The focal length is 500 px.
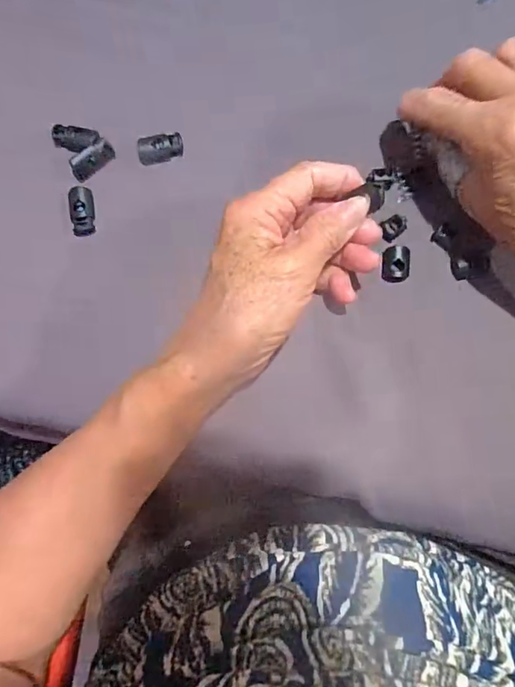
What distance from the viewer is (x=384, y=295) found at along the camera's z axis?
308mm

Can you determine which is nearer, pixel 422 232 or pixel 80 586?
pixel 80 586

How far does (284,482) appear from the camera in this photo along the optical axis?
0.968 ft

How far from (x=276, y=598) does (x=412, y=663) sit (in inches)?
3.07

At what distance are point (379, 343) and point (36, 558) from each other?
22.5cm

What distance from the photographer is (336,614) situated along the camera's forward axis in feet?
0.887

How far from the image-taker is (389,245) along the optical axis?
30.9 centimetres

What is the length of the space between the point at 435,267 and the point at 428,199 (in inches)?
1.69

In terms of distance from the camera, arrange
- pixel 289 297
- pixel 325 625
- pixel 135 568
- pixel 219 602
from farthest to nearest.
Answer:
1. pixel 135 568
2. pixel 219 602
3. pixel 325 625
4. pixel 289 297

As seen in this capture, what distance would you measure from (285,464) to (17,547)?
0.486 feet

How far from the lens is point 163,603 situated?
0.321 meters

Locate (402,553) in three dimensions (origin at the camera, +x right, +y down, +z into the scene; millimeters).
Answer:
(88, 128, 300)

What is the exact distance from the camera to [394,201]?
0.314 m

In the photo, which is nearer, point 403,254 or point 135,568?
point 403,254

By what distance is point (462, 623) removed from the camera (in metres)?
0.275

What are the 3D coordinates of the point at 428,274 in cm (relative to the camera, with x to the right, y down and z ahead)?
(10.6, -4.3, 30.8)

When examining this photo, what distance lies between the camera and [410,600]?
281 mm

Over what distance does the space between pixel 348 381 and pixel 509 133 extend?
15.3 centimetres

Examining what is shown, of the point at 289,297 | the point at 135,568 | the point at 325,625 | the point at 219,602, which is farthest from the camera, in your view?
the point at 135,568

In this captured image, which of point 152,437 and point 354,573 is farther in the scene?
point 354,573

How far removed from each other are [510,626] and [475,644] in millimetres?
37

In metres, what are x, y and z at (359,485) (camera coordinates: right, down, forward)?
(0.060, 0.084, 0.292)

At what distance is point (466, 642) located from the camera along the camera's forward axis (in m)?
0.266
